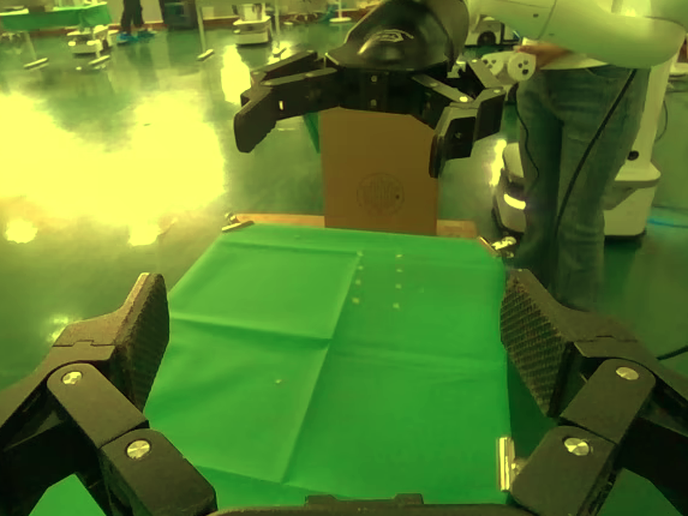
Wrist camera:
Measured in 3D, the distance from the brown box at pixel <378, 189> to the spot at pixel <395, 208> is 9.7 centimeters.
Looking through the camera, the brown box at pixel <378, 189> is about 181.2 centimeters away.
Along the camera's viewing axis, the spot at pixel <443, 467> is 65.6 centimeters out.
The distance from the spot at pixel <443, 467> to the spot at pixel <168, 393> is 38.0 centimeters.
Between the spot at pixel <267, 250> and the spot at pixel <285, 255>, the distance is 3.9 centimeters.
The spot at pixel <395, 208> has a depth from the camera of 185.5 centimeters.
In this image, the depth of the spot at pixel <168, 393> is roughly 71.6 centimeters.
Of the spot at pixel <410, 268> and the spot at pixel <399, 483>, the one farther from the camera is the spot at pixel <410, 268>.
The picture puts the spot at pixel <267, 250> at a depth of 104.2 centimeters.
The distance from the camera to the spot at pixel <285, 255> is 103.5 centimeters.
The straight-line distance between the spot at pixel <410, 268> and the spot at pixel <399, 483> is 46.2 centimeters.
